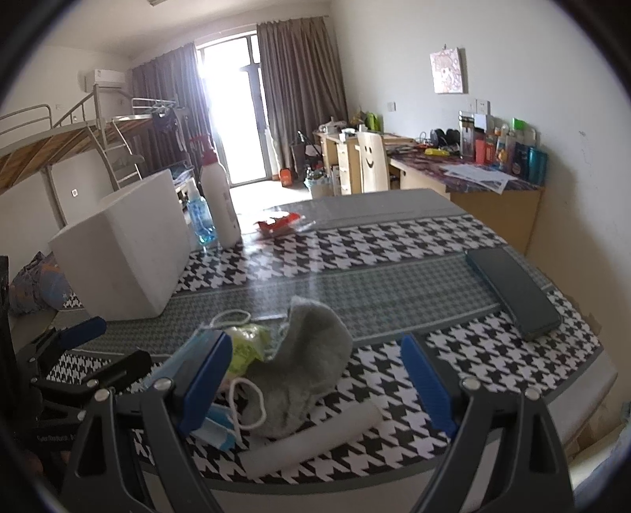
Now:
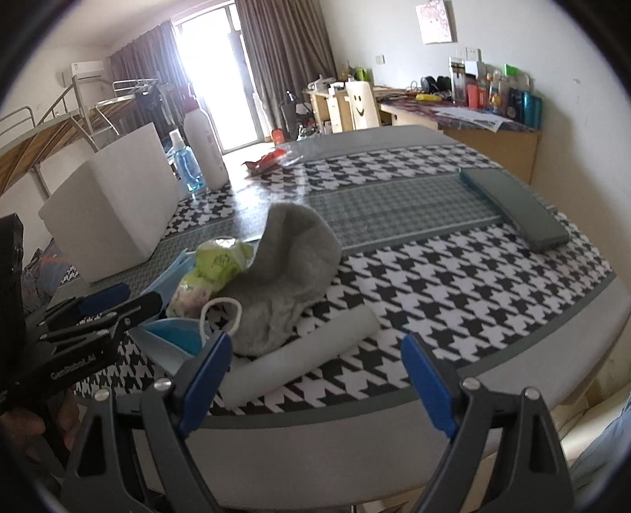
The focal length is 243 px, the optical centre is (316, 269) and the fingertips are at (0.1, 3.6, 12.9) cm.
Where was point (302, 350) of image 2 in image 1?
[315, 436]
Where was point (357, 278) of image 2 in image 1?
[365, 371]
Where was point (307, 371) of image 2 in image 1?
[319, 453]
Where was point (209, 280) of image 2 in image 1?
[233, 370]
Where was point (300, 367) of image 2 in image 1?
[313, 450]
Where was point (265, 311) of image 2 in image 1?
[283, 400]
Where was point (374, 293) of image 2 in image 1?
[378, 387]
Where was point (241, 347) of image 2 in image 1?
[263, 430]
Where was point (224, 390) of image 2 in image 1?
[246, 463]
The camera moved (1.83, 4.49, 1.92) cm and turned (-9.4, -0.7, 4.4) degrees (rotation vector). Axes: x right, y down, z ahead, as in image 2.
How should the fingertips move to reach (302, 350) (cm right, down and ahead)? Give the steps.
Same point in image 1: (315, 436)
Lens distortion: too large to triangulate
Depth ≈ 13.7 cm
Right of the camera ≈ -0.8 cm
Down from the camera ≈ 4.8 cm
From the fingertips = (right, down, depth) - fingertips = (-0.8, 4.8, 13.7) - (0.1, 3.6, 12.9) = (-0.9, 1.2, 0.8) cm
Would closing now pinch that exact spot? maybe
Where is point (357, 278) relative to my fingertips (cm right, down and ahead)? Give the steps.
Same point in image 1: (365, 371)
Lens distortion: too large to triangulate
Depth ≈ 18.3 cm
Right of the camera = (x - centre x) × depth / focal length = (357 - 316) × 18.3 / 243 = 3.1 cm
Down from the camera = (y - centre y) × depth / focal length = (278 - 269) × 18.3 / 243 = 0.7 cm
From the fingertips = (right, down, depth) - fingertips = (3.1, 0.7, 18.3) - (0.1, 3.6, 12.9) = (3.0, -2.9, 5.4) cm
Would closing now pinch that exact spot? no
